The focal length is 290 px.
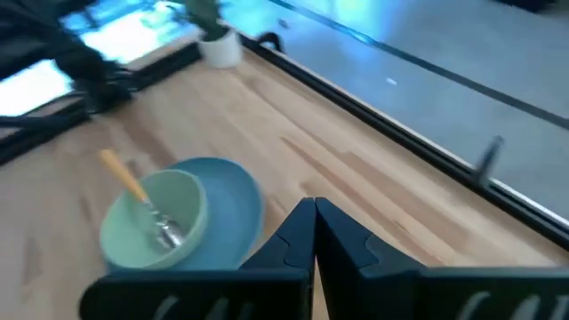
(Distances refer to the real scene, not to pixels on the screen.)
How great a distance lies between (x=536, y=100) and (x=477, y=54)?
0.558 metres

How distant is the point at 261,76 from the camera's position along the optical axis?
71.3 centimetres

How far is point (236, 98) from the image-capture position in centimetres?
67.2

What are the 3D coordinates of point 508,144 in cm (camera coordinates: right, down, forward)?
(119.8, -8.8, 156.1)

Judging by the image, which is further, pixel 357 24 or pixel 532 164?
pixel 357 24

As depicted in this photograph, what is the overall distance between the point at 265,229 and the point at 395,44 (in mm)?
2307

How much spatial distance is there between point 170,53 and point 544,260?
2.980ft

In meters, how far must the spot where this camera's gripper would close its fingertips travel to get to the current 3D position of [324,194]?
0.375

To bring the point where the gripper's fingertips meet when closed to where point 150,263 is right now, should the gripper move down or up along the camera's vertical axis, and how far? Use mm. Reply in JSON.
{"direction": "down", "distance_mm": 124}

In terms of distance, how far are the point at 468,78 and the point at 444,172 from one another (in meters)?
1.863

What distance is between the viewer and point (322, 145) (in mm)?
545

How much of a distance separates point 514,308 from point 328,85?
24.62 inches

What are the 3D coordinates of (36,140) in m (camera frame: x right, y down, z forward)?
(-0.589, -0.048, 0.665)

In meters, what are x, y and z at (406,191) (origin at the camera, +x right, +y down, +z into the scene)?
(0.187, 0.049, 0.459)

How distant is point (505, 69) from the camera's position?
6.405 ft

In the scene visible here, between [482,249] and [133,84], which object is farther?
[133,84]

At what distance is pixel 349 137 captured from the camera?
0.548 m

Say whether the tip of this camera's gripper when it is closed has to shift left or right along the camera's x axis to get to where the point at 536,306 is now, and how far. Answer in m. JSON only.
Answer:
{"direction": "right", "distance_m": 0.020}

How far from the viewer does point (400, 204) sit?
44.7cm

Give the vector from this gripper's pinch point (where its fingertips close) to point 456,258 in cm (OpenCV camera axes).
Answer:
(21.5, 11.3, 27.8)

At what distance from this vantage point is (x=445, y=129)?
66.77 inches

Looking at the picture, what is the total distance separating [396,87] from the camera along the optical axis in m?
2.000

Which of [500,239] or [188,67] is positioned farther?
[188,67]

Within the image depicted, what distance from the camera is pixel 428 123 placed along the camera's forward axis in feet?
5.734

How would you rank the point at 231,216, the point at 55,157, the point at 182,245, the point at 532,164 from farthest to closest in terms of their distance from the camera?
the point at 532,164
the point at 55,157
the point at 231,216
the point at 182,245

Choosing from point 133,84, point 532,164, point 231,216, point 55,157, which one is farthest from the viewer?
point 532,164

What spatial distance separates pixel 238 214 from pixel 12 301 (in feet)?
1.197
